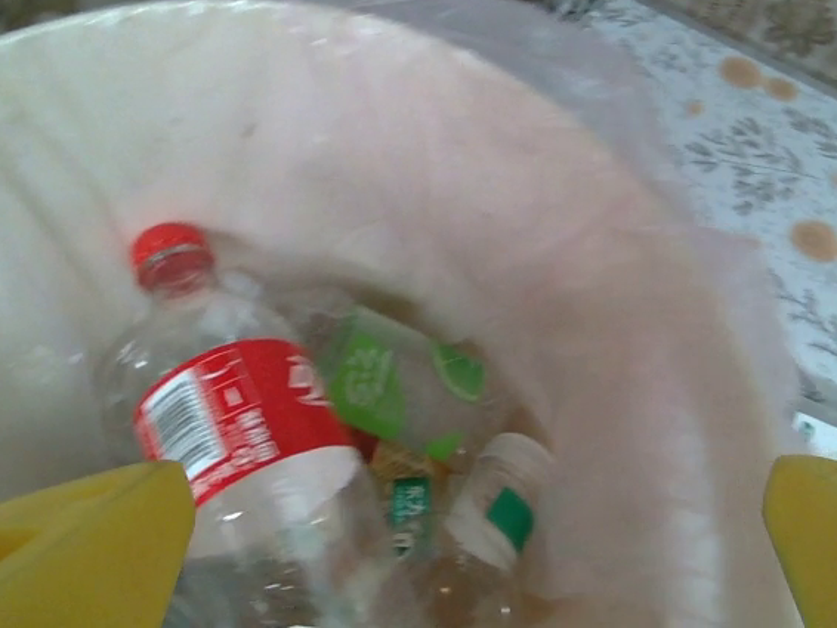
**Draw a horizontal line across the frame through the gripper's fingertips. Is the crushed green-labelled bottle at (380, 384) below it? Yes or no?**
no

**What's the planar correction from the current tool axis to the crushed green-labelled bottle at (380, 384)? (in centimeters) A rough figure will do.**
left: 4, down: 10

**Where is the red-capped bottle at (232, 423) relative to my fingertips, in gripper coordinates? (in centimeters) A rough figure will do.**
left: 7, down: 5, forward: 7

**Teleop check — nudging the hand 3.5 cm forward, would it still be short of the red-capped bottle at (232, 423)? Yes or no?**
yes

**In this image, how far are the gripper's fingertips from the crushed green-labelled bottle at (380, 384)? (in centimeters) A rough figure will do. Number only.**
19

